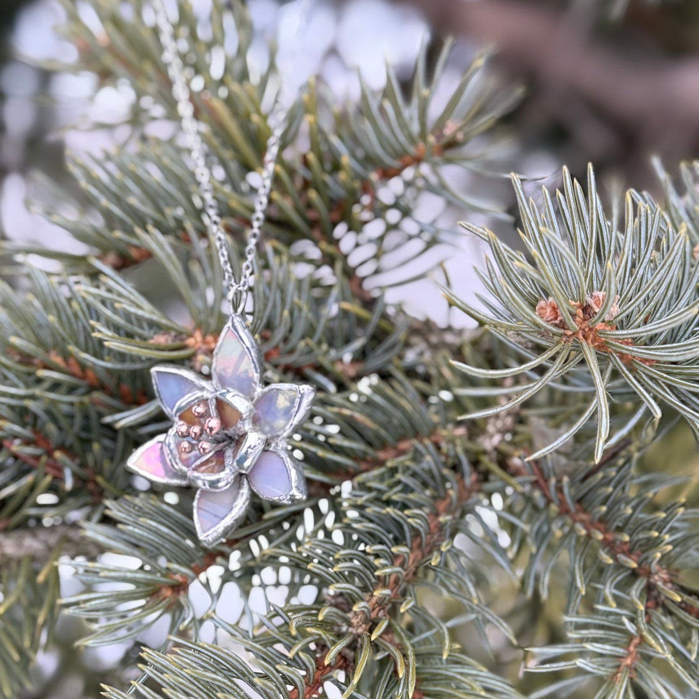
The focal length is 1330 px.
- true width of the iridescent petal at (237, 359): 0.9 cm
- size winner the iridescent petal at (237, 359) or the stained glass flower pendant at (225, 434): the stained glass flower pendant
